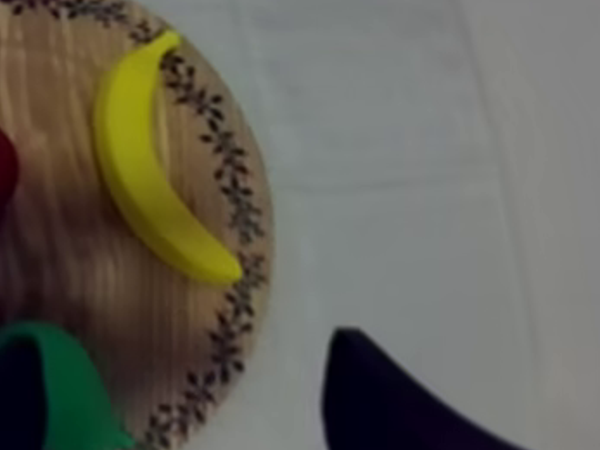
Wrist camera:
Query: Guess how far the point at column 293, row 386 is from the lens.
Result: About 15.5 in from the camera.
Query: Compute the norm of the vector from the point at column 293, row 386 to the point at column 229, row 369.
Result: Around 1.9 in, point to point.
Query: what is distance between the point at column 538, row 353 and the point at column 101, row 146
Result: I'd say 14.0 in.
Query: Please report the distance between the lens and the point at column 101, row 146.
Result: 13.6 in, roughly.
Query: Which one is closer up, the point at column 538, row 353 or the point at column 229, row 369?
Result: The point at column 229, row 369, I think.
